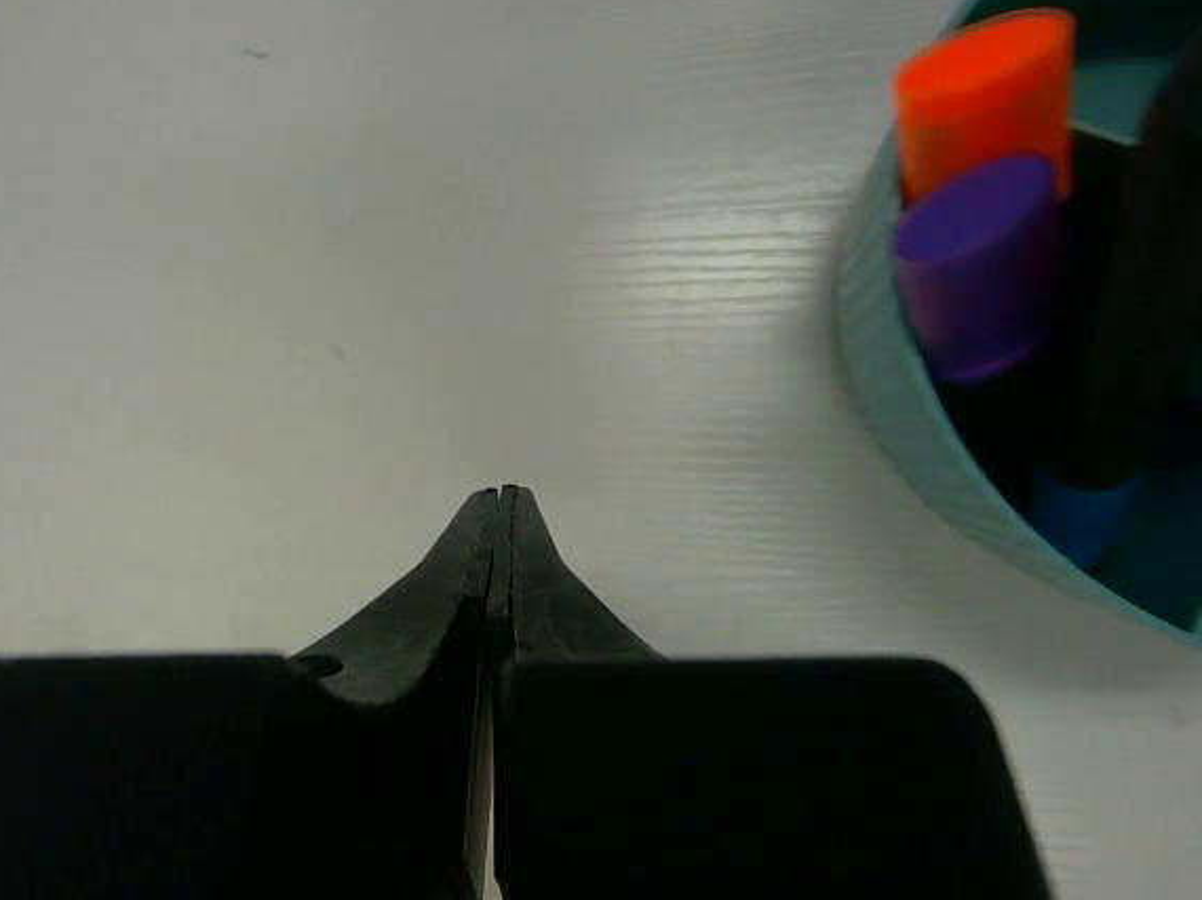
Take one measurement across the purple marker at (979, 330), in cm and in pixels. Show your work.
Actual span ≈ 2.3 cm
Opposite edges: (916, 330), (1053, 330)
Span in the image = 1053 − 916 = 137 px
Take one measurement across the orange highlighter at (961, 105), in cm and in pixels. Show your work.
Actual span ≈ 2.6 cm
Opposite edges: (897, 106), (1070, 104)
Span in the image = √((1070 − 897)² + (106 − 104)²) = 173 px
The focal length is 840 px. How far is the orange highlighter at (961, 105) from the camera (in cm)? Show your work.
Depth = focal length × actual span ÷ span in the image = 840 × 2.6 ÷ 173 = 12.6 cm
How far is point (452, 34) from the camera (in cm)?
26.4
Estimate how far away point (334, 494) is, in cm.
26.2
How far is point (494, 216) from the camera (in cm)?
25.7
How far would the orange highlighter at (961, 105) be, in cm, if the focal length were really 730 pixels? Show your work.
Depth = focal length × actual span ÷ span in the image = 730 × 2.6 ÷ 173 = 11.0 cm
